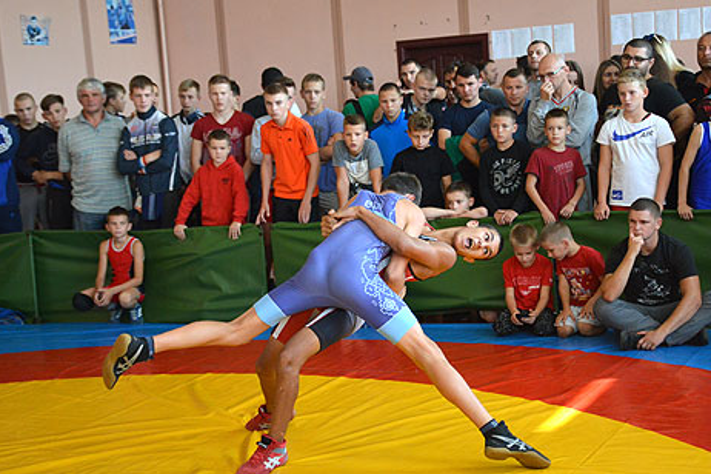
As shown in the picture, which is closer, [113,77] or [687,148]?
[687,148]

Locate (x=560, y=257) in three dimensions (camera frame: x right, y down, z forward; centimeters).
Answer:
(150, 15, 645)

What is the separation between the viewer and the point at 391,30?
1359 centimetres

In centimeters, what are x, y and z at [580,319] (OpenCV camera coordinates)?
(163, 60, 639)

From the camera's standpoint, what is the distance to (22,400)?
5.63 metres

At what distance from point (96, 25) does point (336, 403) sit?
31.9 ft

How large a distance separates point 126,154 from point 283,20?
6.79 metres

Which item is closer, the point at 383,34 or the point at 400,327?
the point at 400,327

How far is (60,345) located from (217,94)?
254cm

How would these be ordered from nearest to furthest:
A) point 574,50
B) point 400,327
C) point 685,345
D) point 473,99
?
point 400,327
point 685,345
point 473,99
point 574,50

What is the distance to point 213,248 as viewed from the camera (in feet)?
25.6

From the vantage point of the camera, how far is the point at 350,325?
4.30 meters

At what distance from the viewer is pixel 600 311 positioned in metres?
6.19

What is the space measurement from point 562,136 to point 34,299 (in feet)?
16.7

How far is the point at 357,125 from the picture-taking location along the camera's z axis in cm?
715

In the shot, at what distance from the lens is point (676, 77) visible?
7.69m

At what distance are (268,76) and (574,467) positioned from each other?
5979 millimetres

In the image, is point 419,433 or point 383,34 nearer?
point 419,433

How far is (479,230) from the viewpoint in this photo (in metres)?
4.28

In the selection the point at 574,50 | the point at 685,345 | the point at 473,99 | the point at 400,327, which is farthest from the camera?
the point at 574,50

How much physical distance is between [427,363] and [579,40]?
31.6 ft

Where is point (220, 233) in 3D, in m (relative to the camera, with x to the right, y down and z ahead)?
(-1.19, -0.03, 7.79)

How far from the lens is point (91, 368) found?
641cm
